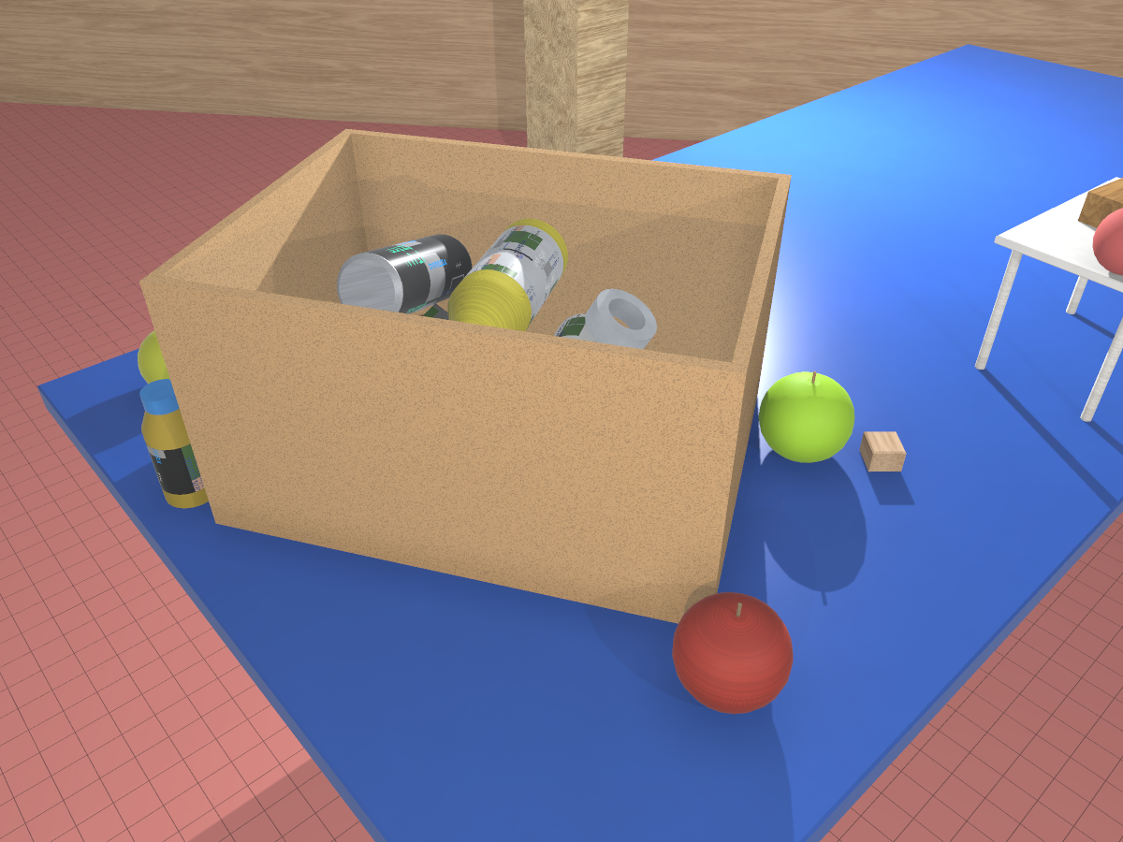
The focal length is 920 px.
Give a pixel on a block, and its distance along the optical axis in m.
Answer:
(882, 451), 0.776 m

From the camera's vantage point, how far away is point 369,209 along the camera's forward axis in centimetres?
87.0

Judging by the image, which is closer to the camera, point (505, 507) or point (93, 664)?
point (505, 507)

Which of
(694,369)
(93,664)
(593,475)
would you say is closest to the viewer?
(694,369)

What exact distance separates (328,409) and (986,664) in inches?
55.05

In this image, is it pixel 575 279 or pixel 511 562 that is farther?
pixel 575 279

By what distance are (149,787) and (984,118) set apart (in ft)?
5.59

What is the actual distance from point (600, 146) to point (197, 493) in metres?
2.57

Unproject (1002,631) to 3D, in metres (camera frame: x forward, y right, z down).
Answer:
(0.658, 0.316, 0.151)

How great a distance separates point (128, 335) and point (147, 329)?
0.05 metres

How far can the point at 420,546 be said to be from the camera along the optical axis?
68.7 cm

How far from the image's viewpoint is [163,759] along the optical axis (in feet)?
4.80

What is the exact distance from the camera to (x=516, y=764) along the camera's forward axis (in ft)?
1.86

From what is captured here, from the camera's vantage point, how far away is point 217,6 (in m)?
3.62

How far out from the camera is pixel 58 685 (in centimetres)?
157.5

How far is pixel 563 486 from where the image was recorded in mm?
610

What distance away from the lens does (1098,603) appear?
171.4 cm

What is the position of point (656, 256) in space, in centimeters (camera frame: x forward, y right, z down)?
(81.5, 8.4, -14.6)
